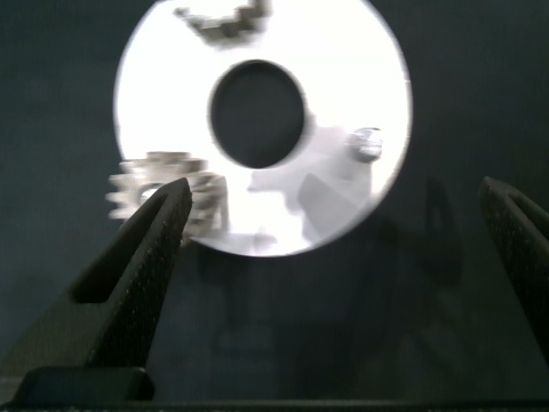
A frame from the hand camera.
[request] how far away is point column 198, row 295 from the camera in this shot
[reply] 0.201m
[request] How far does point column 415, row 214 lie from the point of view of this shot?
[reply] 0.178m
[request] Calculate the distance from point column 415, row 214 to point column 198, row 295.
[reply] 0.120m
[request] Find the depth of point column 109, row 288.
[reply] 0.087m
